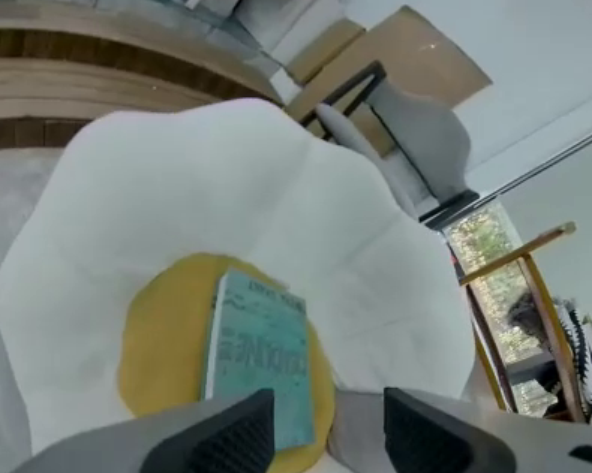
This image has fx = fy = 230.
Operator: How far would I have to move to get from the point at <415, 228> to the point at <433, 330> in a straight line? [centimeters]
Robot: 23 cm
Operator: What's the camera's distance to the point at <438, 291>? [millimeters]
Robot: 434 mm
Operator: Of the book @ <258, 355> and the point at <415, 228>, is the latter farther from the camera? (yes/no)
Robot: Yes
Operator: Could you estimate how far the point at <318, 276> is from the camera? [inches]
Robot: 18 in
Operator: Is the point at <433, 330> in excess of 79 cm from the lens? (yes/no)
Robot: No
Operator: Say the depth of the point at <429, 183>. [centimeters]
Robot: 74 cm
